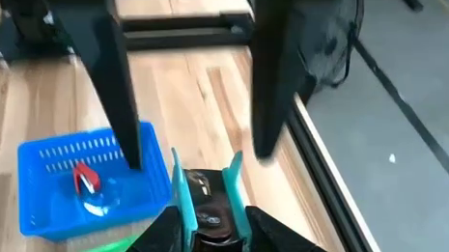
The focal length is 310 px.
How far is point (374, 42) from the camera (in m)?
2.15
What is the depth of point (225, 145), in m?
0.45
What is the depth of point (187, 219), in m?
0.10
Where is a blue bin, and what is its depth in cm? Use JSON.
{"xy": [51, 164], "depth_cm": 37.9}
